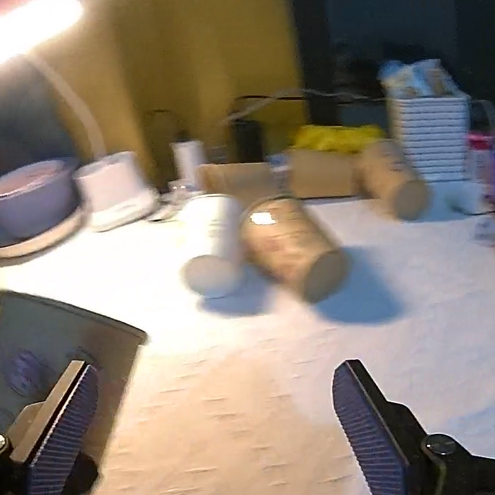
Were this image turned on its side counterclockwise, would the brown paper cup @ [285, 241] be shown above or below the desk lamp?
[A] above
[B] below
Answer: [A]
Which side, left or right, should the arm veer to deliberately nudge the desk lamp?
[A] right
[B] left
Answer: [B]
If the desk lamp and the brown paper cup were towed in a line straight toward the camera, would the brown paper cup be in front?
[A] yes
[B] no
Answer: [A]
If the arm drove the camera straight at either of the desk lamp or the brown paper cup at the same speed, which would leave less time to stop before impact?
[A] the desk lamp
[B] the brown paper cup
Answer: [B]
